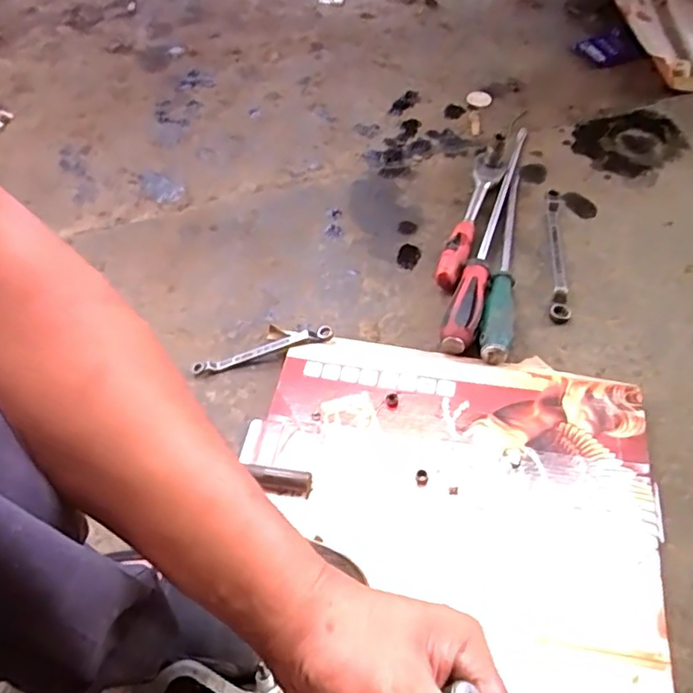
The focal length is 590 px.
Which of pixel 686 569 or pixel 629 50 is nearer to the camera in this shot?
pixel 686 569

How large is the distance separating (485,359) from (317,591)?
0.346 m

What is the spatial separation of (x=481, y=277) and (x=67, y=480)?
0.464 meters

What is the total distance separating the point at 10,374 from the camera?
25.8 cm

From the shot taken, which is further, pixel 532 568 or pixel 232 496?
pixel 532 568

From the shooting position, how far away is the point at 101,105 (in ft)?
2.976

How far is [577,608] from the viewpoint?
0.439 metres

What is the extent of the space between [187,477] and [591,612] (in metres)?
0.325

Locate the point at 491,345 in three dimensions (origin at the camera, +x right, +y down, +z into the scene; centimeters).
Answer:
(13.8, -0.1, 56.3)

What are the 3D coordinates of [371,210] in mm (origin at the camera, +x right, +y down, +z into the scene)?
(31, -168, 733)

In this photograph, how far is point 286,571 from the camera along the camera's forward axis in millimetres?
281

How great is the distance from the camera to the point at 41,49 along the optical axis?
1012mm

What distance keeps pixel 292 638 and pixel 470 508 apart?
26.2cm

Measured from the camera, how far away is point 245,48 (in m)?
0.998

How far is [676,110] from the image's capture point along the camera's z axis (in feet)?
2.844

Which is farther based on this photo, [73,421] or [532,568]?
[532,568]

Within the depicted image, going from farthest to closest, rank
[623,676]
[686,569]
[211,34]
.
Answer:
[211,34] → [686,569] → [623,676]

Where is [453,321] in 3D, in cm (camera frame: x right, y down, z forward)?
(10.4, -2.5, 57.5)

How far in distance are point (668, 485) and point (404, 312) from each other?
0.960 ft

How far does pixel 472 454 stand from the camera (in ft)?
1.702

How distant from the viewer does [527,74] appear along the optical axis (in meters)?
0.965

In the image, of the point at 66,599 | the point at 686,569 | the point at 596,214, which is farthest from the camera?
the point at 596,214

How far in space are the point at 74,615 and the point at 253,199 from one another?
1.972ft
